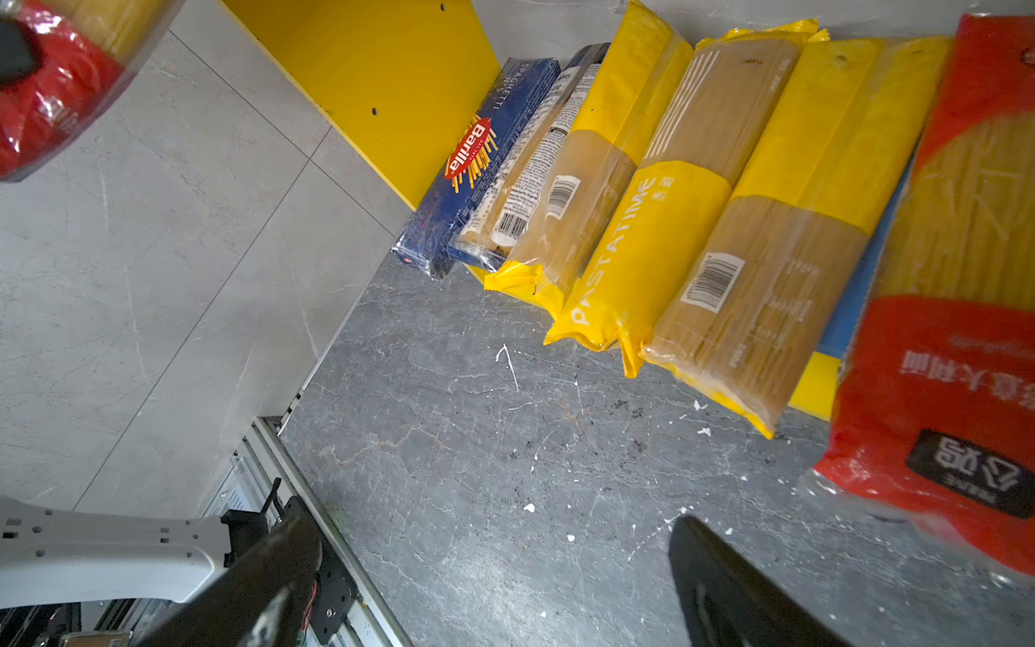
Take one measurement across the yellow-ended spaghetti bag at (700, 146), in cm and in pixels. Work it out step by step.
Real size ≈ 28.4 cm
Edge pixels: (594, 350), (760, 32)
Apparent size = √((760 − 594)² + (350 − 32)²) = 359 px
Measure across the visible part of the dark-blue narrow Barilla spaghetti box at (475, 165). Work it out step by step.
Real size ≈ 27.0 cm
Edge pixels: (416, 267), (538, 58)
Apparent size = √((538 − 416)² + (267 − 58)²) = 242 px
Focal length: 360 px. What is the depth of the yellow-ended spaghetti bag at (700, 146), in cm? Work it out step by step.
Depth = focal length × real size / apparent size = 360 × 28.4 / 359 = 28.5 cm
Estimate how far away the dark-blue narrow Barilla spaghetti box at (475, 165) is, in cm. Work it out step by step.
Depth = focal length × real size / apparent size = 360 × 27.0 / 242 = 40.2 cm
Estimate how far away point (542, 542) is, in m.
0.39
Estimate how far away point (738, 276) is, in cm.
22.9
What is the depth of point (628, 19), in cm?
34.3
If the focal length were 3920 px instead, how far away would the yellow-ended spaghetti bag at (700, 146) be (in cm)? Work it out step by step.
Depth = focal length × real size / apparent size = 3920 × 28.4 / 359 = 310.1 cm
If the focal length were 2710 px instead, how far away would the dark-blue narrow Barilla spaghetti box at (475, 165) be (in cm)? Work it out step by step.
Depth = focal length × real size / apparent size = 2710 × 27.0 / 242 = 302.4 cm
